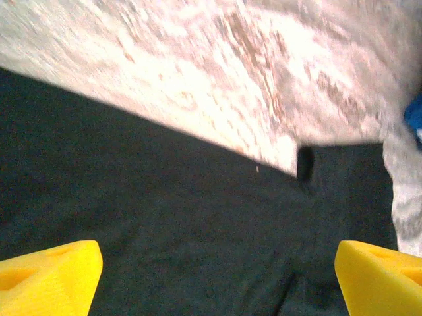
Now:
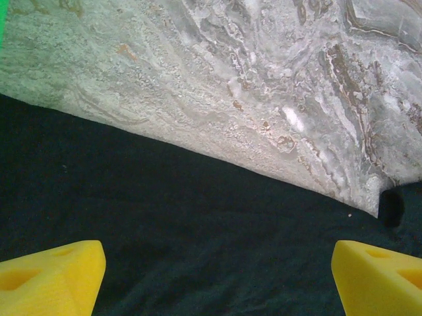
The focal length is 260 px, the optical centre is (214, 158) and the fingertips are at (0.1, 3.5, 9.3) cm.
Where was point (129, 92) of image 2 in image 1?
[8, 33]
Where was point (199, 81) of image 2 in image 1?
[85, 30]
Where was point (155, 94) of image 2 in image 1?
[38, 38]
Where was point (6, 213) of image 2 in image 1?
out of view
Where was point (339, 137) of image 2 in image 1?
[243, 96]
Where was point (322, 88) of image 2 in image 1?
[221, 49]
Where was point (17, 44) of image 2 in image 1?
out of view
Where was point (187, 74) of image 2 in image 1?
[72, 22]
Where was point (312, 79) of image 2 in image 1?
[209, 40]
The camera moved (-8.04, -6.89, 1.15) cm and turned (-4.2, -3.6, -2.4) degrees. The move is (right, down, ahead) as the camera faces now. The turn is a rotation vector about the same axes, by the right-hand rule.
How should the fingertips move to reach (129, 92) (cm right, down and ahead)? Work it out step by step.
In image 1: (8, 33)
Lens distortion: small
Without the rotation = (8, 33) rotated by (4.2, 3.6, 2.4) degrees = (32, 7)
Disparity in x = 32 − 129 = -97 px
Pixels from centre = 32 − 214 = -182 px
Depth = (focal length × move right − pixels from centre × move ahead) ÷ disparity = (260 × (-8.04) − (-182) × 1.15) ÷ (-97) = (-2090.4 − (-209.3)) ÷ (-97) = -1881.1 ÷ (-97) = 19.4 cm
Right of the camera = (x − centre x) × depth ÷ focal length = (129 − 214) × 19.4 ÷ 260 = -6.3 cm
Down from the camera = (y − centre y) × depth ÷ focal length = (92 − 158) × 19.4 ÷ 260 = -4.9 cm
From the fingertips = (right, down, depth) − fingertips = (-6.3, -4.9, 19.4) − (0.1, 3.5, 9.3) = (-6.4, -8.4, 10.1) cm
Between the fingers? no
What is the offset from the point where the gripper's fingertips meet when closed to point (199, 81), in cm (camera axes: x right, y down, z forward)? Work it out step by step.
In image 1: (85, 30)
Lens distortion: small
Without the rotation = (85, 30) rotated by (4.2, 3.6, 2.4) degrees = (106, 4)
Disparity in x = 106 − 199 = -93 px
Pixels from centre = 106 − 214 = -108 px
Depth = (focal length × move right − pixels from centre × move ahead) ÷ disparity = (260 × (-8.04) − (-108) × 1.15) ÷ (-93) = (-2090.4 − (-124.2)) ÷ (-93) = -1966.2 ÷ (-93) = 21.1 cm
Right of the camera = (x − centre x) × depth ÷ focal length = (199 − 214) × 21.1 ÷ 260 = -1.2 cm
Down from the camera = (y − centre y) × depth ÷ focal length = (81 − 158) × 21.1 ÷ 260 = -6.2 cm
From the fingertips = (right, down, depth) − fingertips = (-1.2, -6.2, 21.1) − (0.1, 3.5, 9.3) = (-1.3, -9.7, 11.8) cm
Between the fingers? no
